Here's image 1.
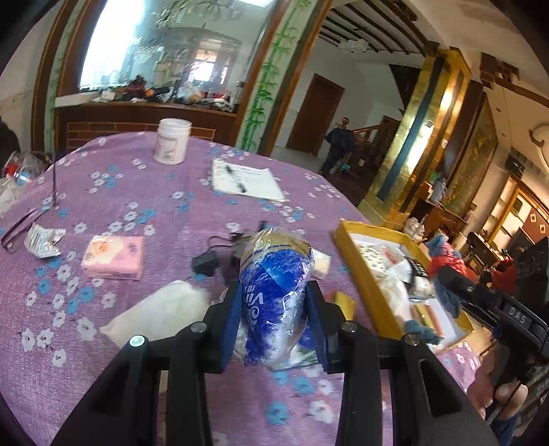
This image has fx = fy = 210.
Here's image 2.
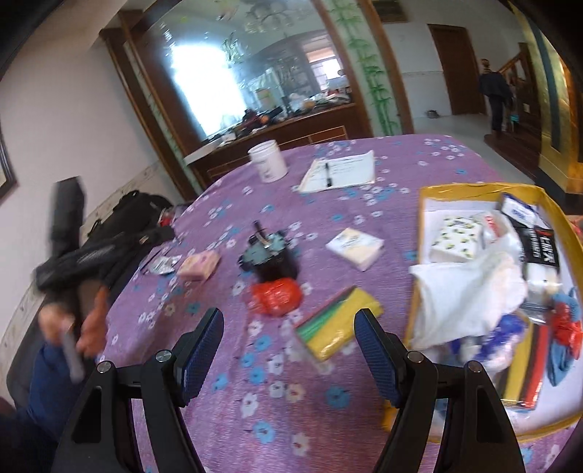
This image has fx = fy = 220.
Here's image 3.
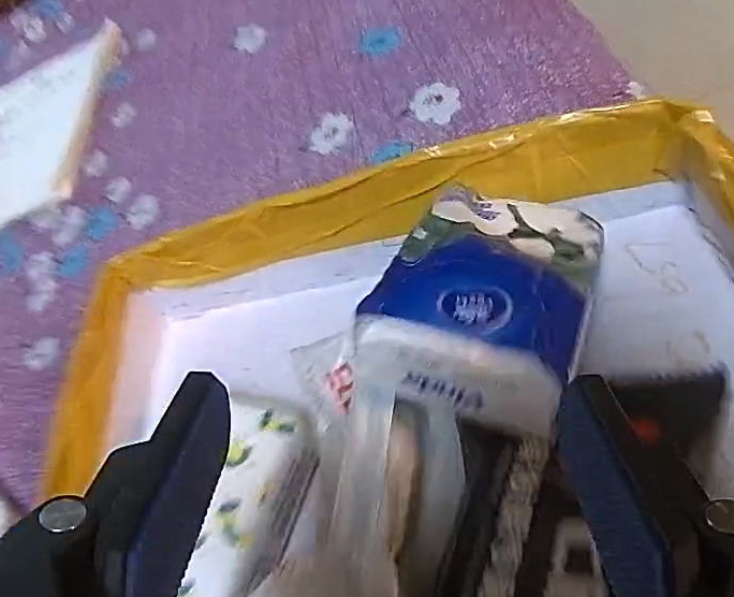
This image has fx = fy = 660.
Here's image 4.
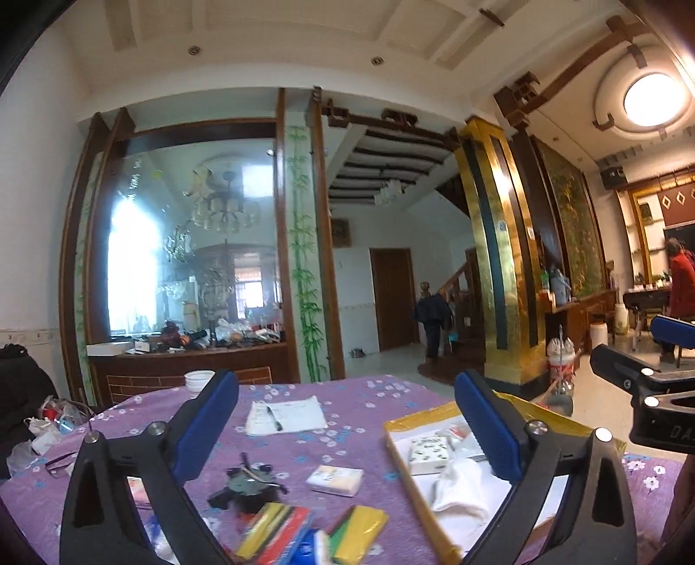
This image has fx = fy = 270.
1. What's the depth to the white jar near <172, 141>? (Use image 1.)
43.3cm
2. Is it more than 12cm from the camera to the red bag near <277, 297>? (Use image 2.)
Yes
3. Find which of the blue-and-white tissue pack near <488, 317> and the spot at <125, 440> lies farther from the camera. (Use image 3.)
The spot at <125, 440>
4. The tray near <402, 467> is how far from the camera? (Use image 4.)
28.3cm
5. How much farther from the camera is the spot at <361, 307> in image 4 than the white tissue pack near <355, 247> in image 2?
481.9cm
